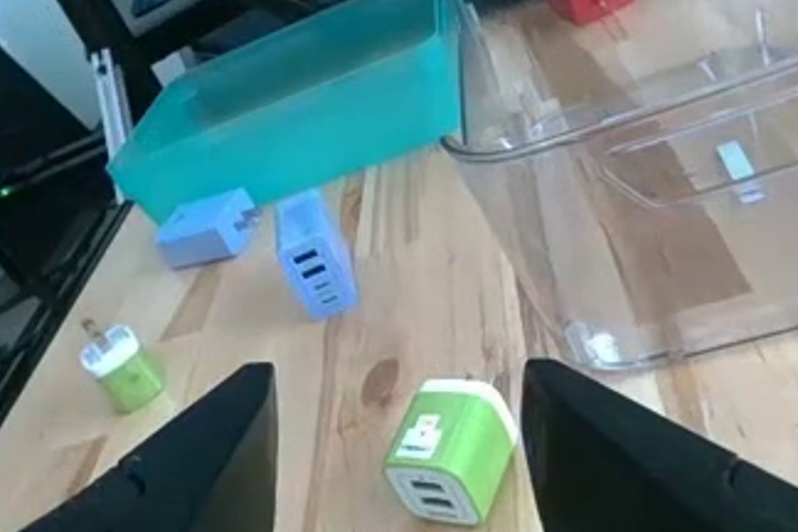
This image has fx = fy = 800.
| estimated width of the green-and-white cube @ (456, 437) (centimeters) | 3.8 |
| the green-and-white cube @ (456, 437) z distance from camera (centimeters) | 26.4 |
